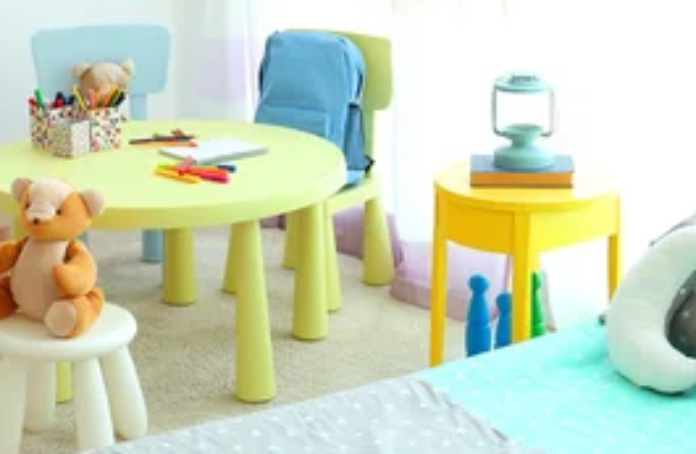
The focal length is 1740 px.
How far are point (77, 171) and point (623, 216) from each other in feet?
3.82

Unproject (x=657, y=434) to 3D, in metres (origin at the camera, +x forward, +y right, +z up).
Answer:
(2.52, 0.45, -0.30)

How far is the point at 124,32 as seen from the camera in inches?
179

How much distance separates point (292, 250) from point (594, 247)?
90 cm

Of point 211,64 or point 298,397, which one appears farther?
point 211,64

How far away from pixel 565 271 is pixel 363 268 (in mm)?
726

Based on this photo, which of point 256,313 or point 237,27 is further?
point 237,27

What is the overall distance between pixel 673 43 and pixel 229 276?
4.30 ft

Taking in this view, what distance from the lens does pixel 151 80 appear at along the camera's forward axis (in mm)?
4578

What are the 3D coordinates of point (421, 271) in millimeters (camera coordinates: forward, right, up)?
(4338, 183, -111)

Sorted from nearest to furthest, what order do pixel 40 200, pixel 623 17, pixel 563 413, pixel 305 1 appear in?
pixel 563 413, pixel 40 200, pixel 623 17, pixel 305 1

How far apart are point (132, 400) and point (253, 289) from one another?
15.7 inches

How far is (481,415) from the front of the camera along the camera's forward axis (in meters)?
2.59

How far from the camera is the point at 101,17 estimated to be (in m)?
4.99

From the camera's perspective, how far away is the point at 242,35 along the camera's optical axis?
4.89 metres

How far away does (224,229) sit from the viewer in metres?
5.00

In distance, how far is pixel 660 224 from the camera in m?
3.72

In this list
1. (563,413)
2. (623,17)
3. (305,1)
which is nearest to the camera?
(563,413)

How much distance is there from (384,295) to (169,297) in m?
0.54

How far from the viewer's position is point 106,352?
125 inches

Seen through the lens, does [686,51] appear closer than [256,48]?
Yes

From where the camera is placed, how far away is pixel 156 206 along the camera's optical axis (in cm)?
335

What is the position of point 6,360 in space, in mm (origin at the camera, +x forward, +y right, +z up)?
(3194, -627, -245)
